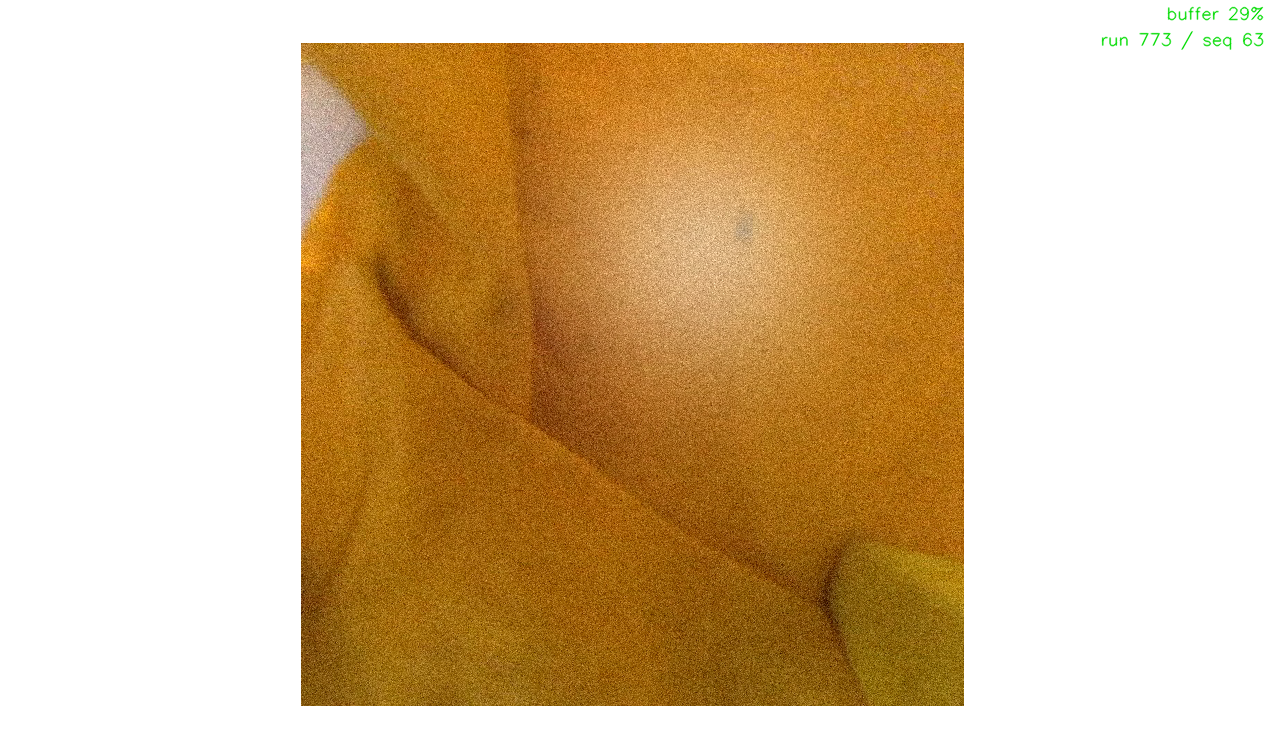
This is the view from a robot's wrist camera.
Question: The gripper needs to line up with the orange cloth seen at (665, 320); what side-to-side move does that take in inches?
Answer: right: 0.7 inches

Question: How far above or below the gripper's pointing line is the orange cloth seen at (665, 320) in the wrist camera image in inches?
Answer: up: 1.6 inches

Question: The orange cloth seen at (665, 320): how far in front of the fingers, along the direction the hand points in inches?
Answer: 0.6 inches

